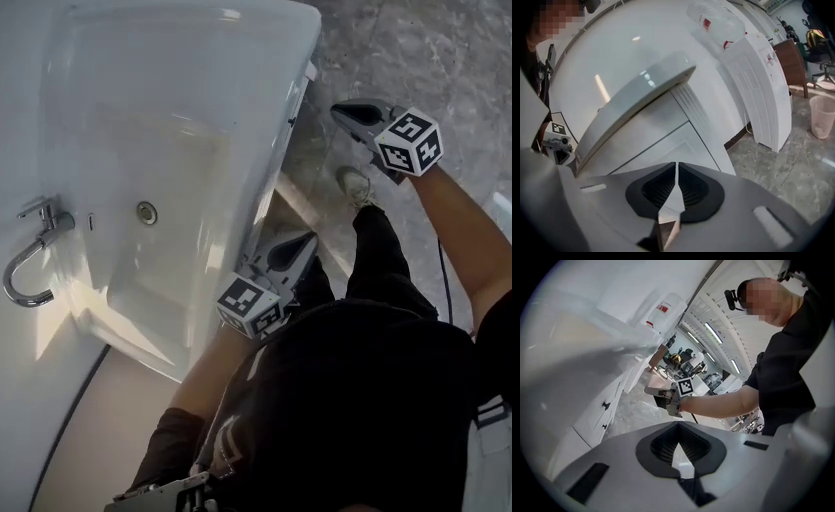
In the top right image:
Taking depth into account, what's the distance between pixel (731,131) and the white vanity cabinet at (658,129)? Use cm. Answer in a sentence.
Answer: In the real scene, pixel (731,131) and the white vanity cabinet at (658,129) are separated by 84 cm, point to point.
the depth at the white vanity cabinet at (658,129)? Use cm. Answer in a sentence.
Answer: The camera is separated from the white vanity cabinet at (658,129) by 20 cm.
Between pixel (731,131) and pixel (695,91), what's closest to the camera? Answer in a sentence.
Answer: Measured from the camera, the closer of pixel (731,131) and pixel (695,91) is pixel (695,91).
